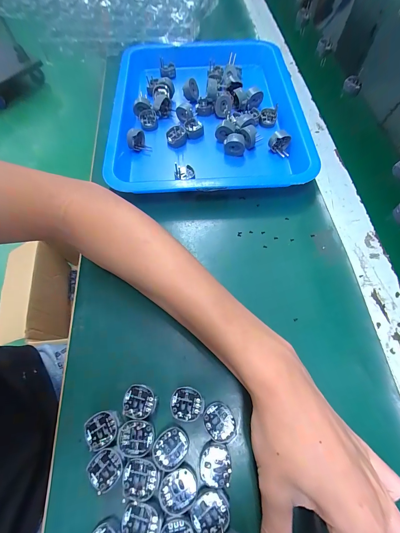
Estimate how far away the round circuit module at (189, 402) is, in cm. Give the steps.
Endpoints: (187, 386), (187, 422)
Actual size ≈ 3.0 cm
Apparent size = 422 − 386 = 36 px
Focal length ≈ 250 px
Distance = focal length × actual size ÷ apparent size = 250 × 3.0 ÷ 36 = 20.8 cm
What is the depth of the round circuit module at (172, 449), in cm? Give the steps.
Endpoints: (170, 427), (170, 471)
Actual size ≈ 3.5 cm
Apparent size = 471 − 427 = 44 px
Distance = focal length × actual size ÷ apparent size = 250 × 3.5 ÷ 44 = 19.9 cm
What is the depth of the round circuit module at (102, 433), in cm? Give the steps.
Endpoints: (102, 411), (102, 449)
Actual size ≈ 3.1 cm
Apparent size = 449 − 411 = 38 px
Distance = focal length × actual size ÷ apparent size = 250 × 3.1 ÷ 38 = 20.4 cm
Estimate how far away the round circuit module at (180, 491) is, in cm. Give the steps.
Endpoints: (179, 467), (179, 515)
Actual size ≈ 3.6 cm
Apparent size = 515 − 467 = 48 px
Distance = focal length × actual size ÷ apparent size = 250 × 3.6 ÷ 48 = 18.8 cm
